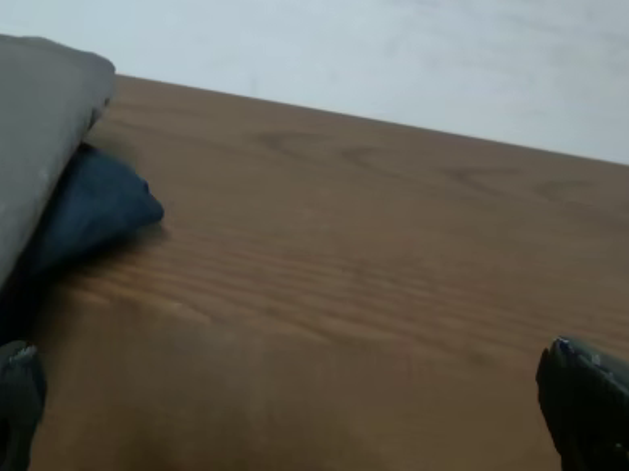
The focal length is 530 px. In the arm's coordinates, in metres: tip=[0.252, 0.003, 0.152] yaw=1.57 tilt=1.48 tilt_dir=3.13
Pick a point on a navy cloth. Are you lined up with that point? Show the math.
Navy cloth: at (102, 205)
Spot straight below the gripper: below the image
Offset right in the image ~ -0.092 m
Offset up in the image ~ 0.183 m
Image right, in the arm's axes = (cos(yaw), sin(yaw)) = (cos(1.57), sin(1.57)) = (0.001, 1.000)
Image up, in the arm's axes = (-sin(yaw), cos(yaw)) = (-1.000, 0.001)
Move = offset right * image right + offset up * image up = -0.092 * (0.001, 1.000) + 0.183 * (-1.000, 0.001) = (-0.183, -0.092) m
Target = tip + move = (0.252, 0.003) + (-0.183, -0.092) = (0.069, -0.089) m
Distance to move = sqrt((-0.183)**2 + (-0.092)**2) = 0.205 m
Lined up (within 0.02 m)? 0.205 >= 0.02, so no
